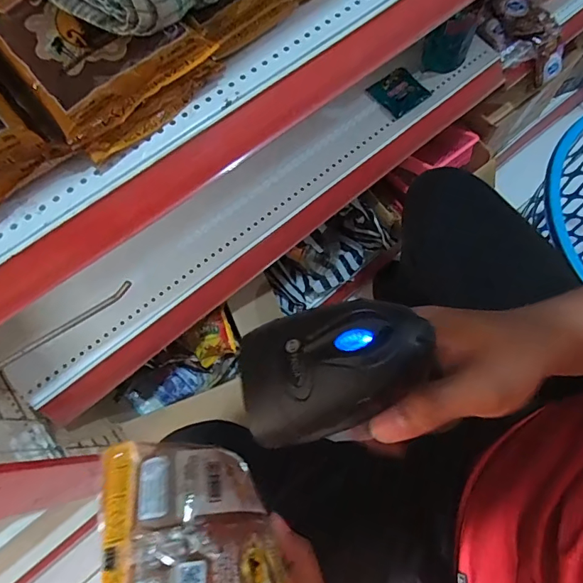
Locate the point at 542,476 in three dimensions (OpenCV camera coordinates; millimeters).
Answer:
(233, 171, 398)

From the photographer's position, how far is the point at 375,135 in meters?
0.687

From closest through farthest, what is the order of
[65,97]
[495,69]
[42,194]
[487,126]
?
[65,97] < [42,194] < [495,69] < [487,126]

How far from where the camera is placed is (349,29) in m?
0.427

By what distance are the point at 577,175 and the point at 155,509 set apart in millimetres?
937

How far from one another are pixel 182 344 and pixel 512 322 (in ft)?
2.199

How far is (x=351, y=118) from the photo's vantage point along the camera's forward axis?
0.707 metres

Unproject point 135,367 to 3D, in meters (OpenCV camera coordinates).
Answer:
(-0.220, 0.108, 0.678)

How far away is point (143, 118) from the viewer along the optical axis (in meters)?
0.382

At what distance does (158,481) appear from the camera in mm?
246

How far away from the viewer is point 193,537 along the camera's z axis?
237 mm

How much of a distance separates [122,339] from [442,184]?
51.5 cm

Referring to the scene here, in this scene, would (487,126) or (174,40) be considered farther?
(487,126)

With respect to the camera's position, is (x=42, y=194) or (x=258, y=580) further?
(x=42, y=194)

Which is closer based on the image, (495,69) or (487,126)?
(495,69)

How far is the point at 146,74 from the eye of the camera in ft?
1.184

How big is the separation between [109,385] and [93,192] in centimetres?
36.9

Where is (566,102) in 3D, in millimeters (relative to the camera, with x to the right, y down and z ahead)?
(782, -537, 1184)

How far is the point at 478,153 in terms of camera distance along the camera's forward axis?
892mm

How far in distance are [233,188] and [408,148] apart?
308 millimetres

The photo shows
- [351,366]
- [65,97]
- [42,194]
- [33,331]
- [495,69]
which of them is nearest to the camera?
[351,366]

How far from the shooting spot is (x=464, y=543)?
43.0 centimetres

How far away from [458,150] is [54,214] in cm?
77.7
